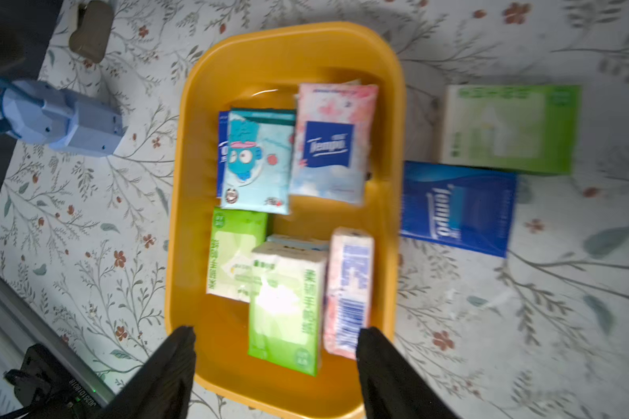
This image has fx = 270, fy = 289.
Any idea how far the dark blue packet at (454, 207) is from the green packet at (508, 128)? I need it in metres.
Answer: 0.058 metres
What depth does the camera see the green packet at (508, 128) at? I need it in metres.
Answer: 0.175 metres
Tell me if the green packet at (508, 128) would slide into a 0.03 metres opening without touching the sides. (Y/N)
Answer: N
